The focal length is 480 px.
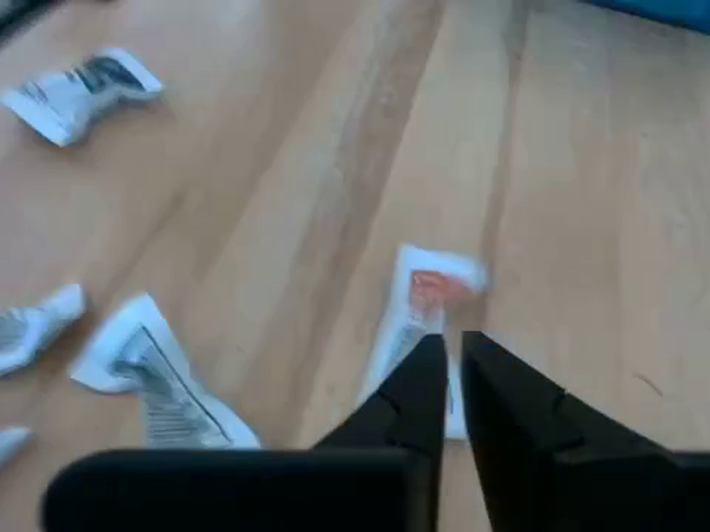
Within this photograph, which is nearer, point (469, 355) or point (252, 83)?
point (469, 355)

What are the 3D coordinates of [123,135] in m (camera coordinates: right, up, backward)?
(-0.092, 0.052, -0.202)

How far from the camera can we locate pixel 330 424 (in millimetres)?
138

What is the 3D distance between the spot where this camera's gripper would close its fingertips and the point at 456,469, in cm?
4.5

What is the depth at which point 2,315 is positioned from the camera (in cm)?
14.9

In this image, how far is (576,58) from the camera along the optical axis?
0.247 meters

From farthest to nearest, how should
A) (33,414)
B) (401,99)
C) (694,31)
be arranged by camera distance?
(694,31) > (401,99) > (33,414)

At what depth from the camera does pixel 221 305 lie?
15.9 centimetres

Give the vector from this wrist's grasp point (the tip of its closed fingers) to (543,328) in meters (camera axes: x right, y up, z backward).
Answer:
(0.041, -0.002, -0.048)

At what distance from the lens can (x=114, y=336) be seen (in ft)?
0.465

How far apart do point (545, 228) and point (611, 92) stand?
10.7 cm

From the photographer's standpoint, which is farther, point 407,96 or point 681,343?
point 407,96

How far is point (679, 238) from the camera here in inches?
7.02

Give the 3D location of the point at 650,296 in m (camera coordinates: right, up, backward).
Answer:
(0.107, -0.011, -0.163)

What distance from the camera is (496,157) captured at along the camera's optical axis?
0.660ft

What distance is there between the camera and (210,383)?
0.144 m

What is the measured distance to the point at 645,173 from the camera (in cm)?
19.9

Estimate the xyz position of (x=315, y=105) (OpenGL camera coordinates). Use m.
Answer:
(-0.017, 0.071, -0.216)

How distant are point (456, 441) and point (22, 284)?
0.143 meters

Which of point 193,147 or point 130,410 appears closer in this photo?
point 130,410

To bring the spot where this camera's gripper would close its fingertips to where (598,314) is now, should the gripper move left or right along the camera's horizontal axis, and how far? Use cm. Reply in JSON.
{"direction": "right", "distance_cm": 6.3}

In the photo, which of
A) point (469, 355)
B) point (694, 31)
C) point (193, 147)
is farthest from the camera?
point (694, 31)

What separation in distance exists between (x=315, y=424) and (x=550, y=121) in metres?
0.171

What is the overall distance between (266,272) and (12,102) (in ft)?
0.388

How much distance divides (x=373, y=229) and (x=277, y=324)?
0.050m

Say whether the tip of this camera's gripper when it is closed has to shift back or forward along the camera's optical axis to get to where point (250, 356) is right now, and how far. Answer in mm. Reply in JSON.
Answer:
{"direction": "forward", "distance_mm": 42}

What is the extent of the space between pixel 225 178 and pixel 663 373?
0.171m
